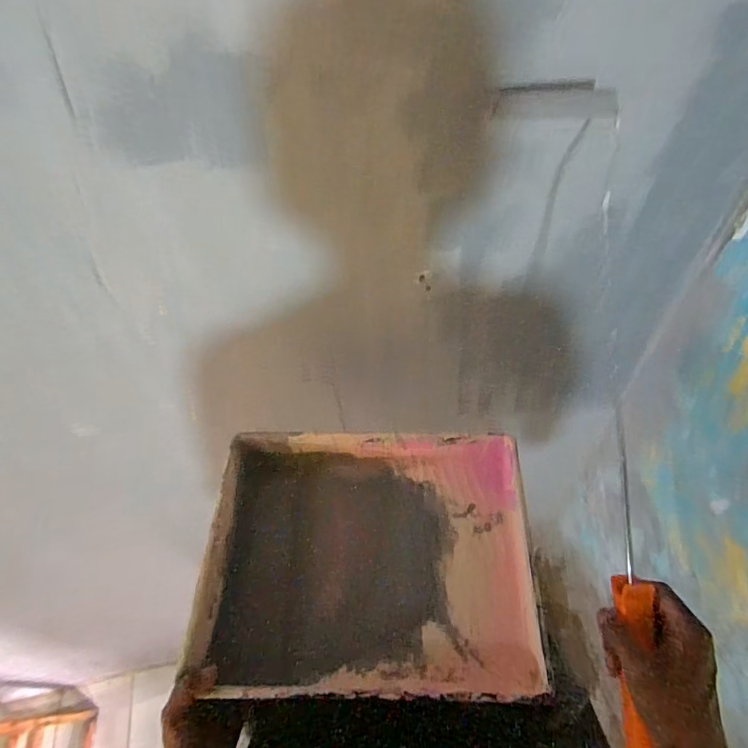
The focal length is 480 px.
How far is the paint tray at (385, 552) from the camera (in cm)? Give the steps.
Edges: (179, 666), (547, 666)
Physical size ~ 41.7 cm
Size in the image = 547 - 179 = 368 px
Depth = focal length * physical size / size in the image = 480 * 41.7 / 368 = 54.4 cm
